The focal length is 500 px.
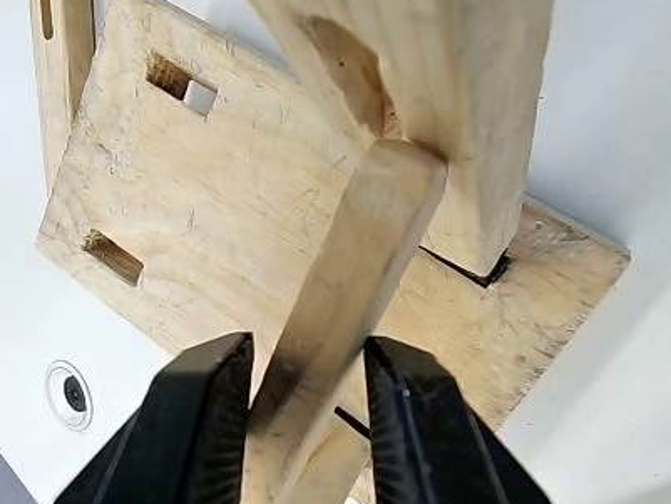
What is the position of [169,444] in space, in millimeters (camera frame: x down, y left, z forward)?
(24, 21, 60)

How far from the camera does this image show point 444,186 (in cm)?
8.9

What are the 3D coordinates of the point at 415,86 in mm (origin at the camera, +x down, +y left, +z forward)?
(-23, -11, 77)

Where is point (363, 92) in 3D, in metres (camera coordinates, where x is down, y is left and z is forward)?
(-0.028, -0.005, 0.097)

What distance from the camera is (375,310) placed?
0.297 ft

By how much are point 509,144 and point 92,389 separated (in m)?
0.36

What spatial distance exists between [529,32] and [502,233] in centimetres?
5.2

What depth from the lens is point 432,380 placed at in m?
0.07

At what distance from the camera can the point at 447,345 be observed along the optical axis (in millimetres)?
149

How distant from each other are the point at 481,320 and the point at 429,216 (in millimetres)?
70

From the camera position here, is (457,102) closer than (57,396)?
Yes

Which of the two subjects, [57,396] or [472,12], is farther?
[57,396]

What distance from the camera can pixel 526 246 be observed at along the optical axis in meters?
0.15

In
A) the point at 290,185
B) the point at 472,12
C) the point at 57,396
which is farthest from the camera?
the point at 57,396

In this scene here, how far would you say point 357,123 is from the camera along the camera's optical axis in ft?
0.34

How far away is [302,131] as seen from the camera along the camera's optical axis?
14.1 centimetres

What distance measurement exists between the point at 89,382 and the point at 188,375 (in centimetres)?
34.4

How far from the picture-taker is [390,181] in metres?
0.09

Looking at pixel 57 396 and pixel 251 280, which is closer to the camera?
pixel 251 280

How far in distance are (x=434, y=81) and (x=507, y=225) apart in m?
0.06

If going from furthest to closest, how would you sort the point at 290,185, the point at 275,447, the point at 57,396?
the point at 57,396, the point at 290,185, the point at 275,447

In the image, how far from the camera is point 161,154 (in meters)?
0.16
